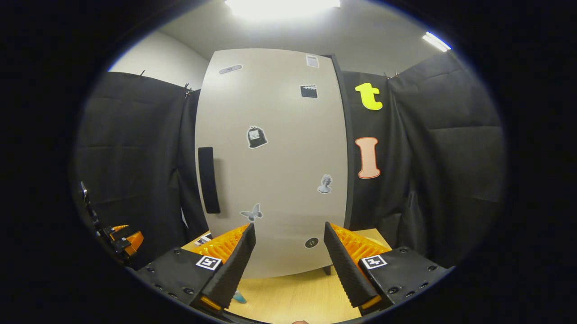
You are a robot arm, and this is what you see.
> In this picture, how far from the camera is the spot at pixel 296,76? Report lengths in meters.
0.303 meters
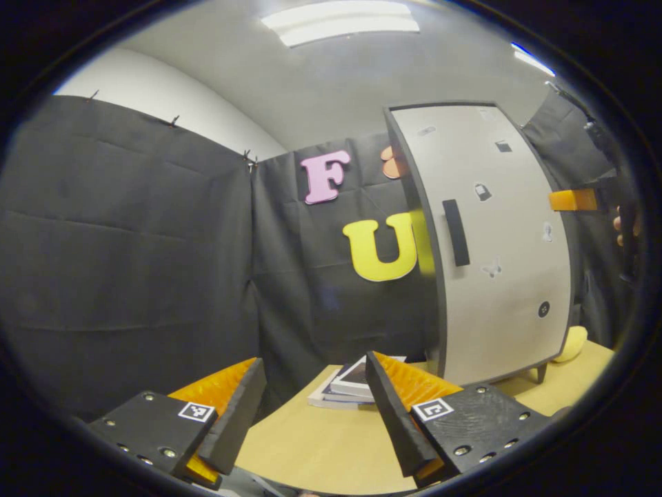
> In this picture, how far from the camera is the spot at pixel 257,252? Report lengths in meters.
1.263 meters
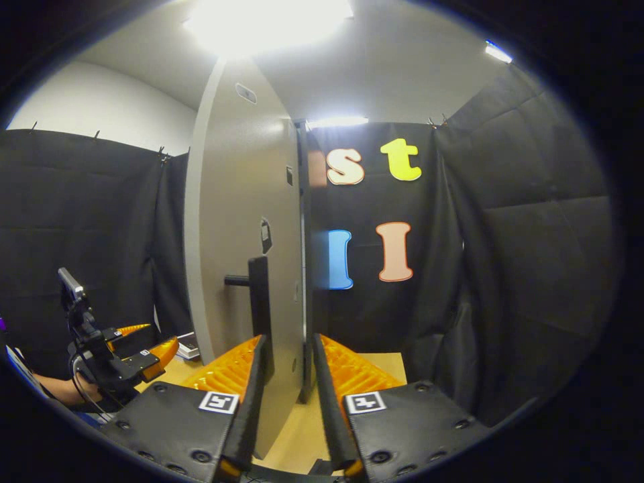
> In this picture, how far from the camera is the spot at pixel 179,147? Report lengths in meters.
1.837 meters
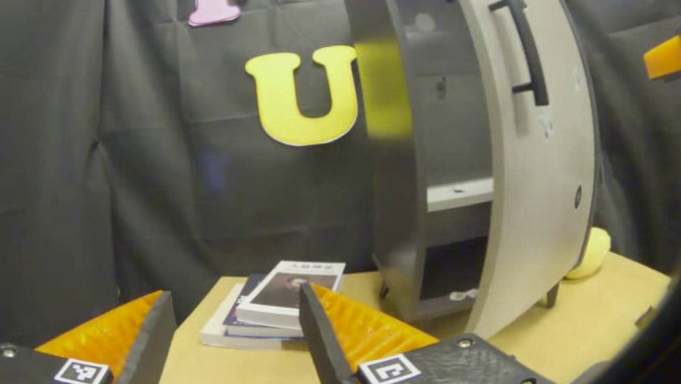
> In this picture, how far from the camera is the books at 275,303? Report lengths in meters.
0.675 meters
